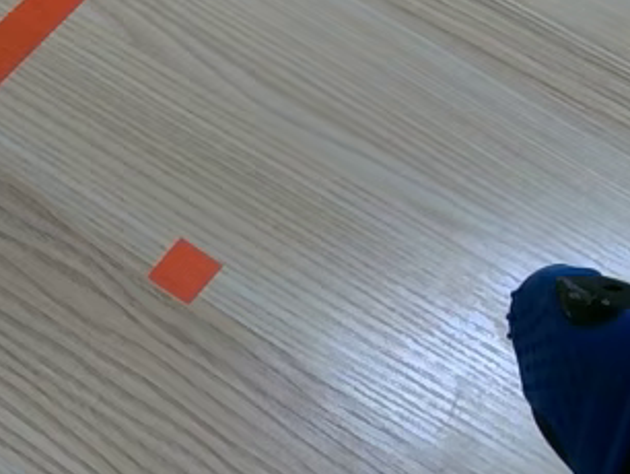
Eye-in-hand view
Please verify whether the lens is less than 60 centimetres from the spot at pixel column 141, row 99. yes
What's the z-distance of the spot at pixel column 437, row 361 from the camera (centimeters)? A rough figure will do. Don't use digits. thirty centimetres
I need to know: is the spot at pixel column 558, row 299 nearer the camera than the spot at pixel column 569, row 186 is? yes
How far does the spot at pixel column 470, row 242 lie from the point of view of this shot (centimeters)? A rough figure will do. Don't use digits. thirty-two centimetres
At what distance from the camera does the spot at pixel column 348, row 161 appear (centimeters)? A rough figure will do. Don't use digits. thirty-three centimetres
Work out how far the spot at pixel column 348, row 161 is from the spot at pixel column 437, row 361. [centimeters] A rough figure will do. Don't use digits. nine centimetres
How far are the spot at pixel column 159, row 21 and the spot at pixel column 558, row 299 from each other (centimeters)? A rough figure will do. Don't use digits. twenty-eight centimetres
